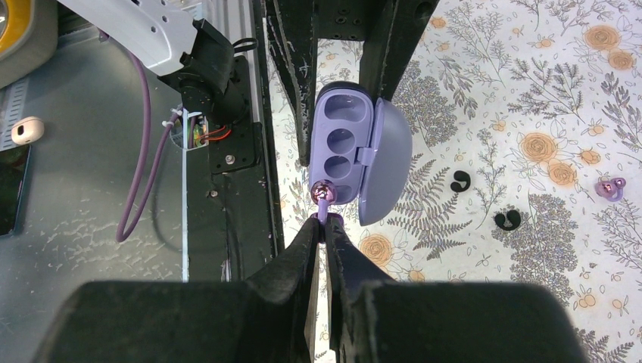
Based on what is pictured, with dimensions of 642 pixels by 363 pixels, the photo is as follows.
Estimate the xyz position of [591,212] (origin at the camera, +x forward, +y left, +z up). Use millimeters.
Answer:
(366, -302, -31)

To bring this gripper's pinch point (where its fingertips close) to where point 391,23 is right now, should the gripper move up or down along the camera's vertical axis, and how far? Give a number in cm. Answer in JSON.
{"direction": "up", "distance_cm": 8.7}

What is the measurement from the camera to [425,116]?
444mm

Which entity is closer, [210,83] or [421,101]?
[210,83]

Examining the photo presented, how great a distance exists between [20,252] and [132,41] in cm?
41.6

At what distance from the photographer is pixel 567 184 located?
38.0cm

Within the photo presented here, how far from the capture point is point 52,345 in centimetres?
3.1

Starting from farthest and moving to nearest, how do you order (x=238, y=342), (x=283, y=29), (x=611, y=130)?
1. (x=611, y=130)
2. (x=283, y=29)
3. (x=238, y=342)

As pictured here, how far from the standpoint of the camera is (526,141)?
0.405m

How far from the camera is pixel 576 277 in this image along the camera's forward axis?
0.349 m

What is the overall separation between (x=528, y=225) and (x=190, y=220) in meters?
0.434

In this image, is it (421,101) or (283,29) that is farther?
(421,101)

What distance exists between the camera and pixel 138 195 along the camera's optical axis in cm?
49.5

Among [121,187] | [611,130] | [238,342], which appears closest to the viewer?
[238,342]

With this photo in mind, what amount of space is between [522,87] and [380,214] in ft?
1.268

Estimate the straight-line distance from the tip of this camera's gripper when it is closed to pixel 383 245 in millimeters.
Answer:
269

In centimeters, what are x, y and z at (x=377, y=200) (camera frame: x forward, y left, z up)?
(15.4, -2.5, -0.7)

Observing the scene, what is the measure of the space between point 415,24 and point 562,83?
15.48 inches

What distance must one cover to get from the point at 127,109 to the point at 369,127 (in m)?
0.555

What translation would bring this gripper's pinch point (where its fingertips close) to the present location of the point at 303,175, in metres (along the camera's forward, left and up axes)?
(0.304, 0.027, 0.032)

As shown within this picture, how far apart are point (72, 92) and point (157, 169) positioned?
0.275m

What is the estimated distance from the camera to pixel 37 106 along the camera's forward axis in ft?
1.999

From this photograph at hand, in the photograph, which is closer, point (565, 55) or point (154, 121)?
point (565, 55)

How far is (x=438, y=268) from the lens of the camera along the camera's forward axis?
38.1cm

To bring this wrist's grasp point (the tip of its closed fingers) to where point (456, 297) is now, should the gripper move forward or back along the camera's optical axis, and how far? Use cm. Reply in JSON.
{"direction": "back", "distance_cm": 11.7}

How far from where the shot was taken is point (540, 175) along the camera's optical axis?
39.0 centimetres

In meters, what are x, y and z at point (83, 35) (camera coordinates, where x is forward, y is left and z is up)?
(0.646, 0.480, 0.298)
